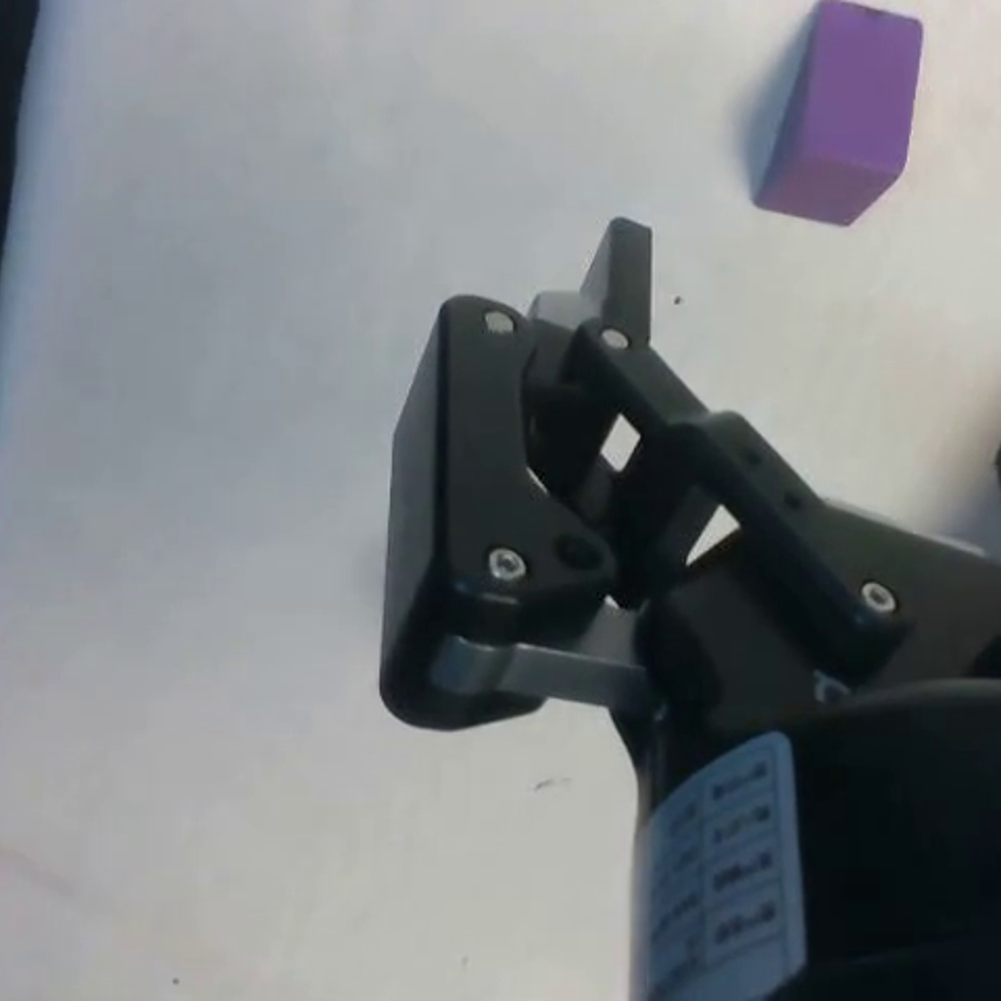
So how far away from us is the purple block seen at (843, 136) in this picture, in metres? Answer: 0.331 m.
